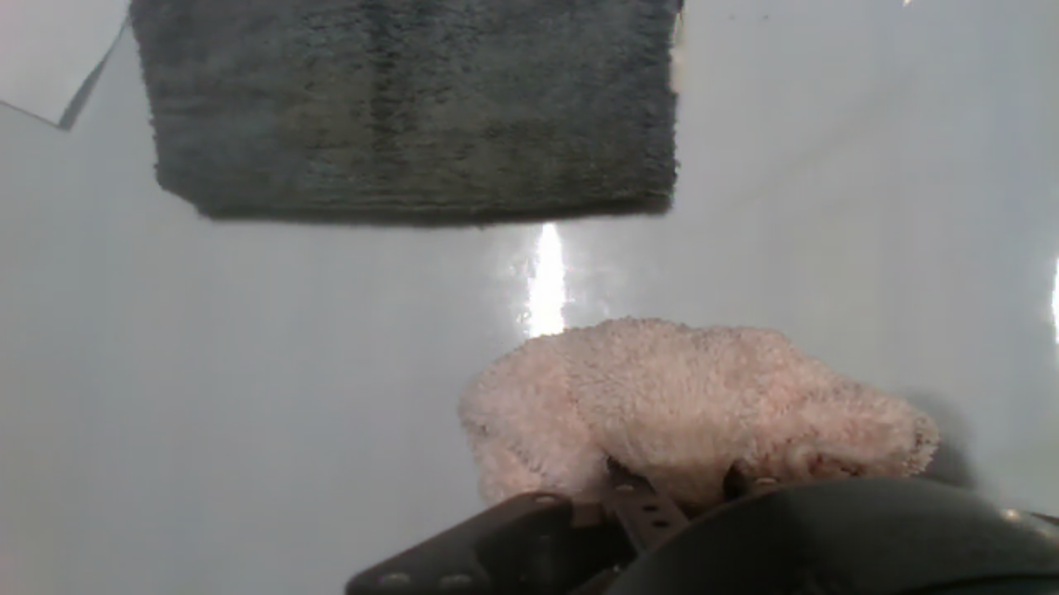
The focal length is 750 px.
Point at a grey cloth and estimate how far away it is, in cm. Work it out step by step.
Position in the image: (361, 109)
Opposite edges: (153, 111), (674, 111)
Apparent span = 674 - 153 = 521 px
Real span ≈ 18.5 cm
Depth = focal length × real span / apparent span = 750 × 18.5 / 521 = 26.6 cm
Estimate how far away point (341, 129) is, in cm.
26.3
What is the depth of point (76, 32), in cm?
31.6
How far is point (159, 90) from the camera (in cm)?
26.6
